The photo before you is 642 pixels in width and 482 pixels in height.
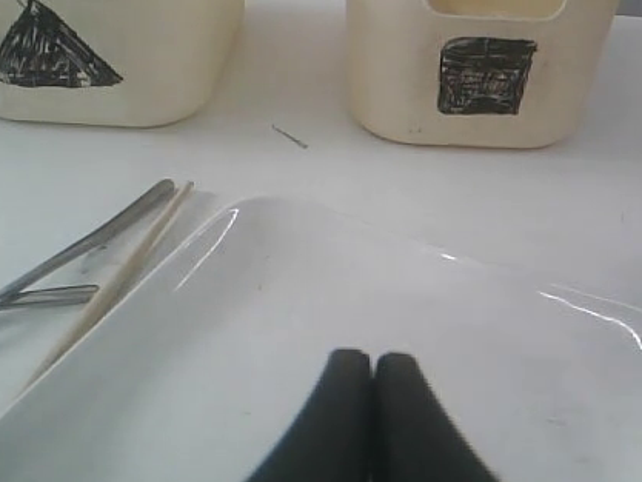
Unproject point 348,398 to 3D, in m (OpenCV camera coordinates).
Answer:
(0.004, 0.020, 0.099)

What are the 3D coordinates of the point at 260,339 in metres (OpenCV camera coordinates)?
(-0.028, 0.046, 0.363)

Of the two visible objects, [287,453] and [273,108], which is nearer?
[287,453]

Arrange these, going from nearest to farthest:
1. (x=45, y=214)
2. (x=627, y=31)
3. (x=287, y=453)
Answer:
(x=287, y=453) < (x=45, y=214) < (x=627, y=31)

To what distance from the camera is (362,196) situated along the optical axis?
1.521 feet

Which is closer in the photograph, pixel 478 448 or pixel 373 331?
pixel 478 448

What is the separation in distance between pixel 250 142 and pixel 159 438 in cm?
24.0

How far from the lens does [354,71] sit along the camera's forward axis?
19.74 inches

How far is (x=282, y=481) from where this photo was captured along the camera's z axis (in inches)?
3.24

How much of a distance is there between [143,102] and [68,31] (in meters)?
0.06

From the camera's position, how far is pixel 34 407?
1.042 ft

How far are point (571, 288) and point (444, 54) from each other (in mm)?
168

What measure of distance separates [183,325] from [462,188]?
0.656 ft

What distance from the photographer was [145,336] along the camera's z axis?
0.36 m

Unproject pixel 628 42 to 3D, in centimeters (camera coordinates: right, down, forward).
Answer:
(26.9, -17.3, 64.1)

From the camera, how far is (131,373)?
13.49 inches

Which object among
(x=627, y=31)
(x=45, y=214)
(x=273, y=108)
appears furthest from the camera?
(x=627, y=31)

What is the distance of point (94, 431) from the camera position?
1.052ft

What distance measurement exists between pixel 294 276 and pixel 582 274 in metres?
0.15

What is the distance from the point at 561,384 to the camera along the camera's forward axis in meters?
0.34

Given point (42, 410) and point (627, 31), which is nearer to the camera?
point (42, 410)

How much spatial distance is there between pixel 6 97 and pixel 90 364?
0.25 metres

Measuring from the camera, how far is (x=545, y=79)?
464 mm
